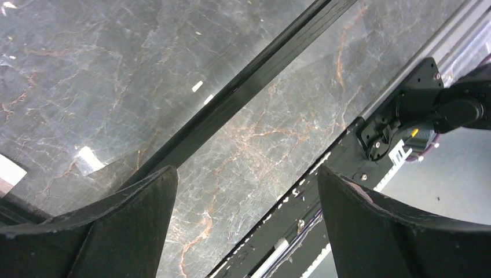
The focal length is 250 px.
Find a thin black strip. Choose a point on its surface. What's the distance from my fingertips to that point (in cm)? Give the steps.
Where the fingertips would meet: at (246, 171), depth ≈ 14.9 cm
Thin black strip: at (324, 11), depth ≈ 33.0 cm
Ahead = object depth - fingertip depth = 33.0 - 14.9 = 18.1 cm
Right of the fingertips ≈ 10.2 cm
Down from the fingertips ≈ -18.9 cm
Distance = sqrt(ahead^2 + right^2 + down^2) = sqrt(18.1^2 + 10.2^2 + (-18.9)^2) = 28.1 cm
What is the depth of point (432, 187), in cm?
47.4
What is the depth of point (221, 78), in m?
0.288
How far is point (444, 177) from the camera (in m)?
0.485
